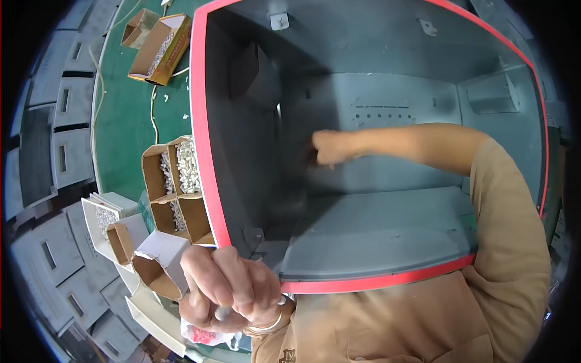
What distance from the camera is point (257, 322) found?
139 mm

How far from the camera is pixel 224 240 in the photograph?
159 mm

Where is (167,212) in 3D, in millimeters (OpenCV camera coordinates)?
(-356, 57, 451)

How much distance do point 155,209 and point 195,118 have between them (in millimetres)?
430

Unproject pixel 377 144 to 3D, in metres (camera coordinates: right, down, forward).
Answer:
(0.112, -0.062, 0.219)

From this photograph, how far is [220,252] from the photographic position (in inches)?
4.30

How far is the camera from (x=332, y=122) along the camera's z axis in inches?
15.73

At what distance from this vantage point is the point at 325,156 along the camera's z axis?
277mm

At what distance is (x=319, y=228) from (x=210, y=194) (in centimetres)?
17.9

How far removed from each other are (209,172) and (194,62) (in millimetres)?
102

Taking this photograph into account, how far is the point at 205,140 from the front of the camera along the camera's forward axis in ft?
0.446

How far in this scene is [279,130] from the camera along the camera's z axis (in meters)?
0.426

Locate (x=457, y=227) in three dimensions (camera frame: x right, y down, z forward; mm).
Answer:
(244, 51, 190)

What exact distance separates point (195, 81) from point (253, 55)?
103 millimetres

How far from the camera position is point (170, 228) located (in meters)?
0.467

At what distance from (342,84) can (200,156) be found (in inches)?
14.67

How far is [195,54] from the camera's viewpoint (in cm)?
11.5
